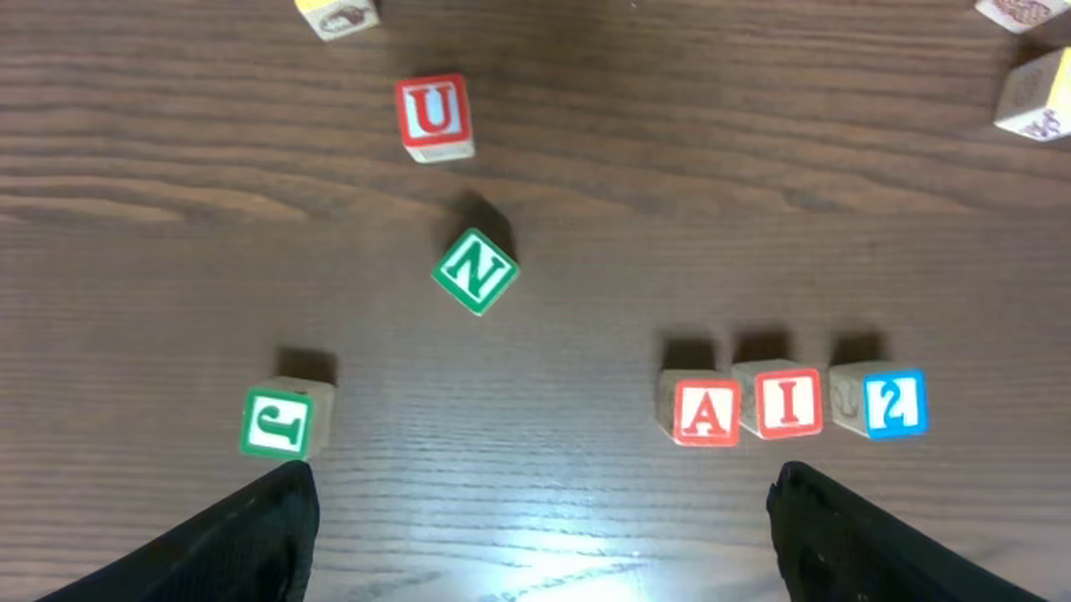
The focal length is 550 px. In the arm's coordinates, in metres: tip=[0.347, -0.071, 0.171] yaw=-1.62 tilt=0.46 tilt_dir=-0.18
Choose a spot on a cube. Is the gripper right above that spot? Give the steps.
Cube: pixel (288, 402)
Spot straight below the gripper: (514, 366)
Error right in the picture ≈ -0.100 m
Error up in the picture ≈ -0.013 m
Picture right, in the arm's axes = (cos(yaw), sin(yaw)) = (cos(-1.62), sin(-1.62)) = (-0.049, -0.999)
Picture up, in the arm's axes = (-sin(yaw), cos(yaw)) = (0.999, -0.049)
Move = error right * picture right + error up * picture up = -0.100 * (-0.049, -0.999) + (-0.013) * (0.999, -0.049) = (-0.008, 0.101) m
Target = tip + move = (0.347, -0.071) + (-0.008, 0.101) = (0.339, 0.030) m
Length of the move = sqrt((-0.008)^2 + 0.101^2) = 0.101 m
Lined up (within 0.02 m)? 0.101 >= 0.02, so no
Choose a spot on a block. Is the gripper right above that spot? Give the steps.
Block: pixel (432, 97)
Spot straight below the gripper: (514, 366)
Error right in the picture ≈ -0.038 m
Error up in the picture ≈ 0.122 m
Picture right, in the arm's axes = (cos(yaw), sin(yaw)) = (cos(-1.62), sin(-1.62)) = (-0.049, -0.999)
Picture up, in the arm's axes = (-sin(yaw), cos(yaw)) = (0.999, -0.049)
Move = error right * picture right + error up * picture up = -0.038 * (-0.049, -0.999) + 0.122 * (0.999, -0.049) = (0.124, 0.032) m
Target = tip + move = (0.347, -0.071) + (0.124, 0.032) = (0.471, -0.039) m
Length of the move = sqrt(0.124^2 + 0.032^2) = 0.128 m
Lined up (within 0.02 m)? 0.128 >= 0.02, so no
